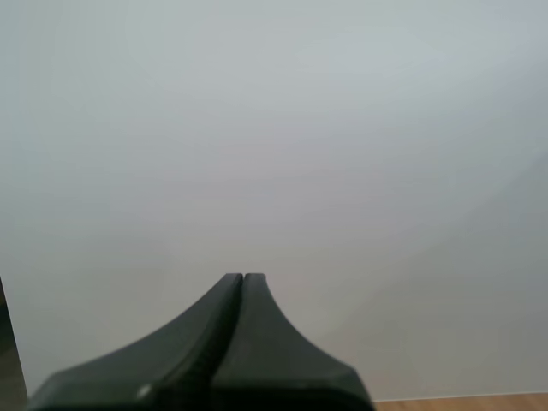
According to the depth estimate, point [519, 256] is 55.9 centimetres from the camera.
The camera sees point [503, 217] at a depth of 54.9 centimetres.
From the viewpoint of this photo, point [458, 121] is 50.3 centimetres away.
